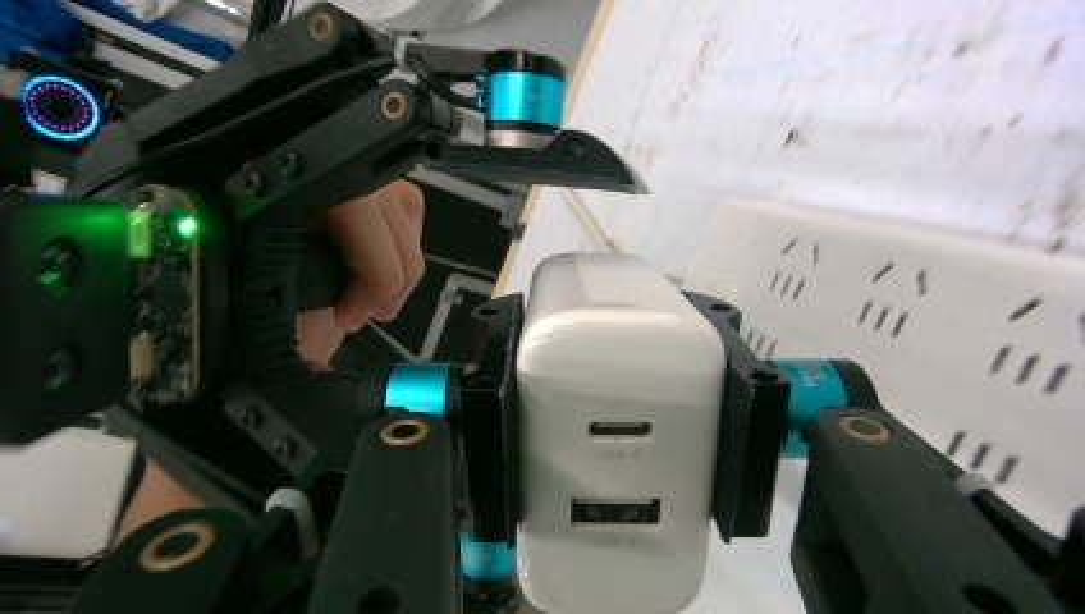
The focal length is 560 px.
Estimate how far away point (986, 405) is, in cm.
14.4
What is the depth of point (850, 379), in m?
0.085
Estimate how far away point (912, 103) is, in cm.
21.9
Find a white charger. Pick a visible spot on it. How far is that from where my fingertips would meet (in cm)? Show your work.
Where the fingertips would meet: pixel (585, 338), depth ≈ 11.2 cm
White charger: pixel (620, 354), depth ≈ 7.9 cm
Forward = object depth - fingertip depth = 7.9 - 11.2 = -3.3 cm
Right of the fingertips ≈ 0.2 cm
Down from the fingertips ≈ 0.0 cm
Straight-line distance = √(forward² + right² + down²) = √((-3.3)² + 0.2² + 0.0²) = 3.3 cm
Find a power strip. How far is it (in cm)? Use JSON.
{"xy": [950, 310], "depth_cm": 15.9}
